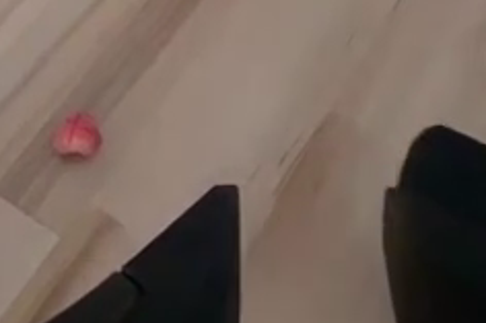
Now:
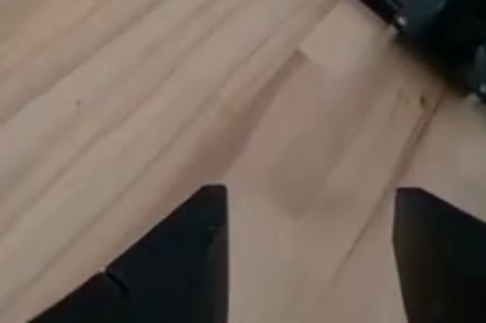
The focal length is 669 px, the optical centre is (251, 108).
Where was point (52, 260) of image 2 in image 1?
[85, 13]
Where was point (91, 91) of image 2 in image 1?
out of view
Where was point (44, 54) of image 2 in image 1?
out of view
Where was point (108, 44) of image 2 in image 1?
out of view
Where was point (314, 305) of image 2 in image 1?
[367, 46]
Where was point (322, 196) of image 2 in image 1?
out of view
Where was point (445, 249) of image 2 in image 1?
on the gripper
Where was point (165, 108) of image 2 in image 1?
out of view
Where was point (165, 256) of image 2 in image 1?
on the gripper
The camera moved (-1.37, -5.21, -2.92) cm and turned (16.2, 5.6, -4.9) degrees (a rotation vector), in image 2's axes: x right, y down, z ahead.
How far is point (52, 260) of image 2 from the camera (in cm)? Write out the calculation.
Match in image 1: (85, 13)
Lens distortion: small
With the camera's turn undone = (85, 13) rotated by (-16.2, -5.6, 4.9) degrees = (15, 186)
Parallax in y = 186 − 260 = -74 px
Pixels from centre = 186 − 108 = 78 px
Depth = (focal length × move down − pixels from centre × move ahead) ÷ parallax = (669 × (-5.21) − 78 × (-2.92)) ÷ (-74) = (-3485.49 − (-227.76)) ÷ (-74) = -3257.73 ÷ (-74) = 44.0 cm
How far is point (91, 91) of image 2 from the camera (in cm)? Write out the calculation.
Match in image 1: out of view, so can't triangulate
Depth by eye ≈ 51.5 cm
